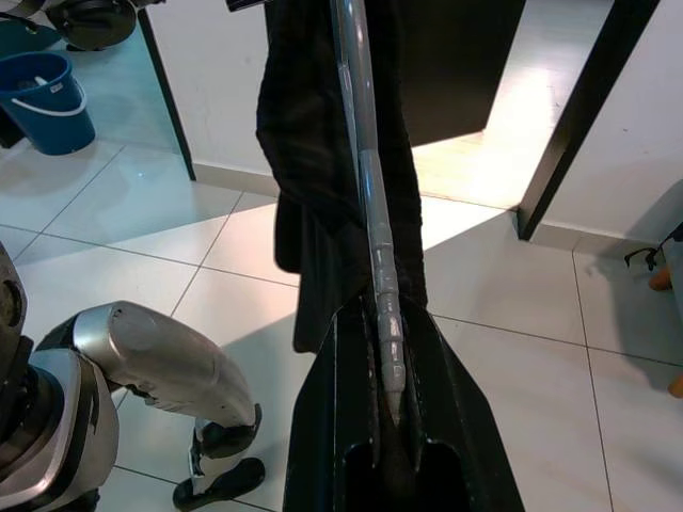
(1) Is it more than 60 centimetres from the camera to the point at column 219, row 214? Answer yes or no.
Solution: yes
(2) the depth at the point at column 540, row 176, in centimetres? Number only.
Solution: 113.7
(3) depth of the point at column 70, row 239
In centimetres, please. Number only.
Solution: 113.0
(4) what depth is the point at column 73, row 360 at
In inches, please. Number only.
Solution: 13.8
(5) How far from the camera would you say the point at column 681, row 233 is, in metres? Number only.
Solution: 0.919
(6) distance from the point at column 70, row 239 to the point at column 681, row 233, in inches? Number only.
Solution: 57.0
